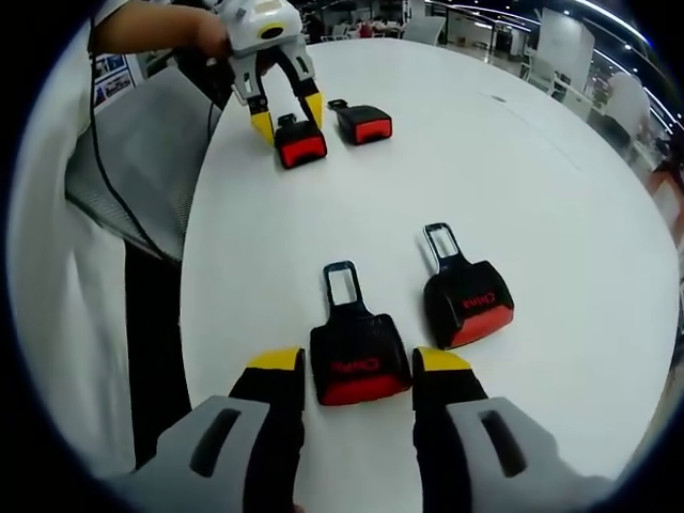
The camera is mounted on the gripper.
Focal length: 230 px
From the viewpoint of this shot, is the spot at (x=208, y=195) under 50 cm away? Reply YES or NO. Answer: YES
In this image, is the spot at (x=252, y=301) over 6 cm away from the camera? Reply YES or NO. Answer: YES
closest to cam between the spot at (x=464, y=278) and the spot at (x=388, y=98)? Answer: spot at (x=464, y=278)
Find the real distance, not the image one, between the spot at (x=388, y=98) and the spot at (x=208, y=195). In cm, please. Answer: 33.2
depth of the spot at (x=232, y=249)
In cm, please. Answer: 17.5
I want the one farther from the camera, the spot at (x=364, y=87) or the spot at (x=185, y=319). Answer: spot at (x=364, y=87)
